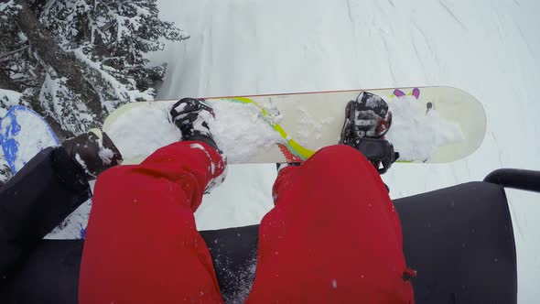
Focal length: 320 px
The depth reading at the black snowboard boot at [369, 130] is one thousand one hundred sixty-seven millimetres.
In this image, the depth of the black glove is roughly nine hundred ninety-six millimetres.
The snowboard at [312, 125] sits one thousand three hundred four millimetres from the camera.
